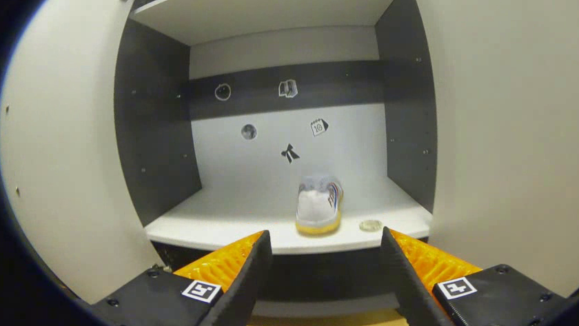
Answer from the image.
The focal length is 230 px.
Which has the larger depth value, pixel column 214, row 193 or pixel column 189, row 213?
pixel column 214, row 193

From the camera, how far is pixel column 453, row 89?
17.1 cm

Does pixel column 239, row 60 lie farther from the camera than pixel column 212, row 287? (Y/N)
Y

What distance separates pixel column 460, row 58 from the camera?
14.4 cm

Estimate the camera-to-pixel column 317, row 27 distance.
44.0 cm

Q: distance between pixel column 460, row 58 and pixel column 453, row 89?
4.1 cm

